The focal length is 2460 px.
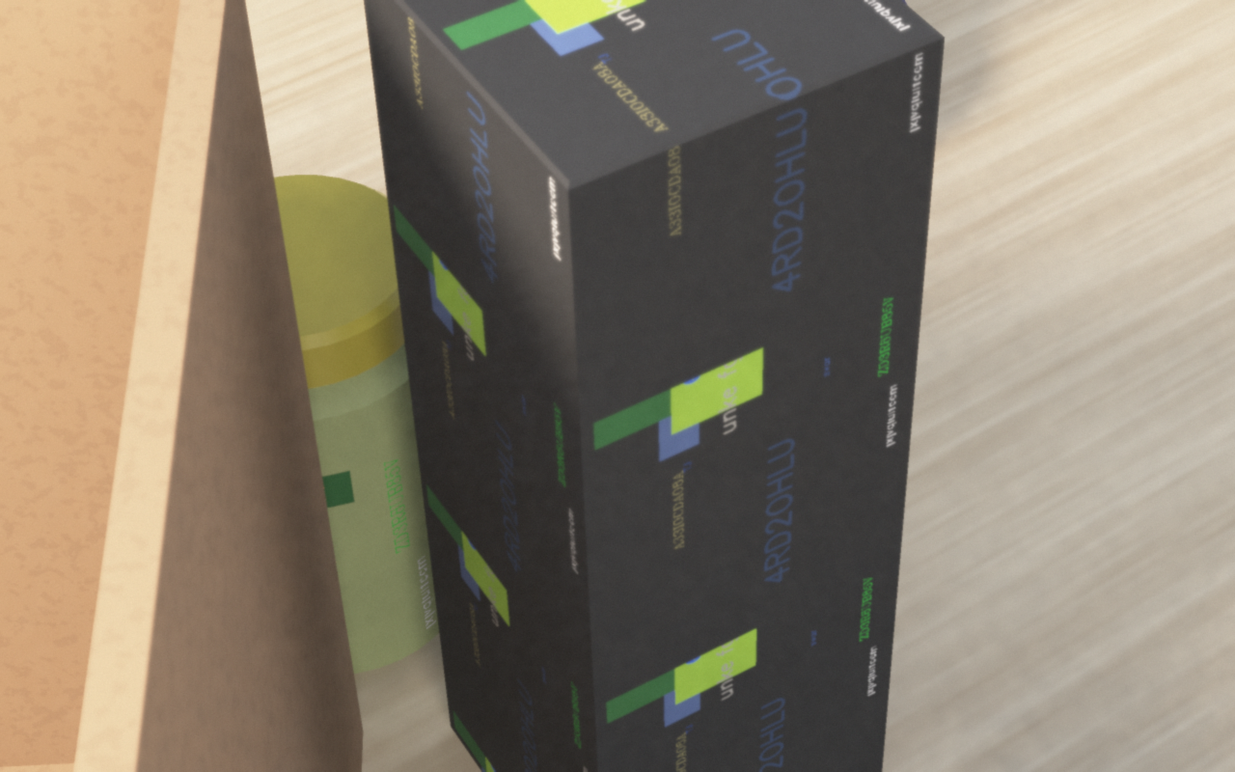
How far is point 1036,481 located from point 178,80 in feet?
0.98

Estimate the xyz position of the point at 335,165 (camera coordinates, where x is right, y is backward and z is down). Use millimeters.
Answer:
(-81, -709, -63)

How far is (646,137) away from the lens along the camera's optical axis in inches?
14.91

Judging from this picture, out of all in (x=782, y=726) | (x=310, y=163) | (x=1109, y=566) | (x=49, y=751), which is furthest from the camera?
(x=310, y=163)

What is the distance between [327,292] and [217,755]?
0.17 meters

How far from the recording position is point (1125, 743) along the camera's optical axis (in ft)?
1.83

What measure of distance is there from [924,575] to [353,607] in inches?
5.49

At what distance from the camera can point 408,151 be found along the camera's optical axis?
431 millimetres

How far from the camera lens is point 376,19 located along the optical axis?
0.42 metres

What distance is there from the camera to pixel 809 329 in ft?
1.39

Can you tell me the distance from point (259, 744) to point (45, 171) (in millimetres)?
113

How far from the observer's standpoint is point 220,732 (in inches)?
13.92

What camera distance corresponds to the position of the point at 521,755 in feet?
1.71

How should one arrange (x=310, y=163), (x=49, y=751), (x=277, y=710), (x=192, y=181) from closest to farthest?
1. (x=192, y=181)
2. (x=277, y=710)
3. (x=49, y=751)
4. (x=310, y=163)

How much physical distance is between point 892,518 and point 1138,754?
11.7 cm

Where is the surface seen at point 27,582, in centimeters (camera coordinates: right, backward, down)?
(-12.3, -51.3, 4.1)

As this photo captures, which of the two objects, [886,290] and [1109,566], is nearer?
[886,290]

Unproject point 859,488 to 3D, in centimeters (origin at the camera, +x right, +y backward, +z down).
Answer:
(4.5, -46.3, 1.9)

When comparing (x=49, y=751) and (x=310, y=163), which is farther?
(x=310, y=163)

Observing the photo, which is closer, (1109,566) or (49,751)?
(49,751)

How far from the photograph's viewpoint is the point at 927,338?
0.65 m

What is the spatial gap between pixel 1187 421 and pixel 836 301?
9.14 inches

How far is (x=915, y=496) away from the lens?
0.61 metres
